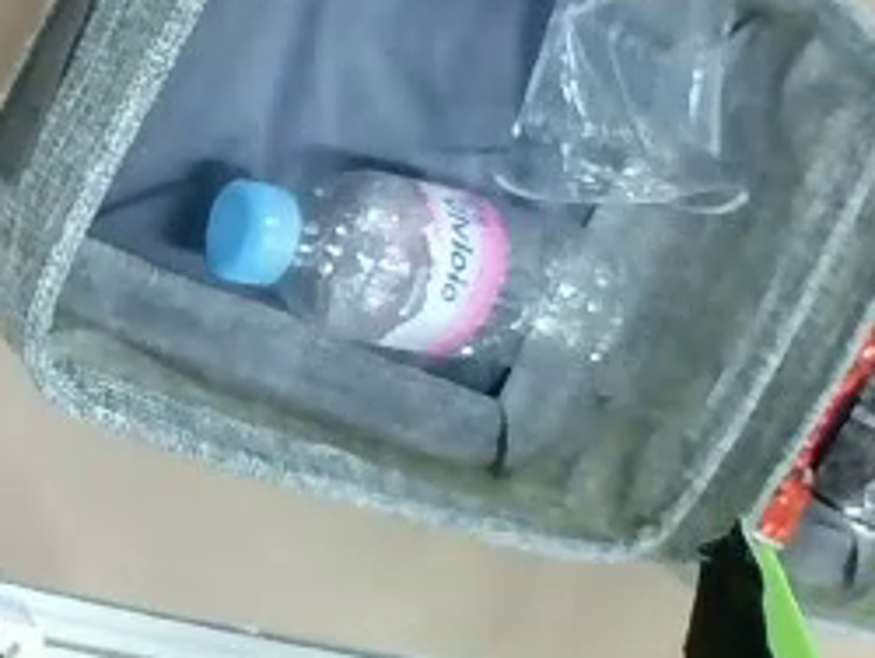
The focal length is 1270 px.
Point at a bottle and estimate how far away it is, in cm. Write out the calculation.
Pixel: (386, 260)
Endpoints: (357, 341), (393, 177)
Size in the image = √((393 - 357)² + (341 - 177)²) = 168 px
Real size ≈ 5.9 cm
Depth = focal length × real size / size in the image = 1270 × 5.9 / 168 = 44.6 cm
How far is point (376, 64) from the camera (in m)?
0.42
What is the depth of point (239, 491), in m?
0.47
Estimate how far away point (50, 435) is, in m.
0.42
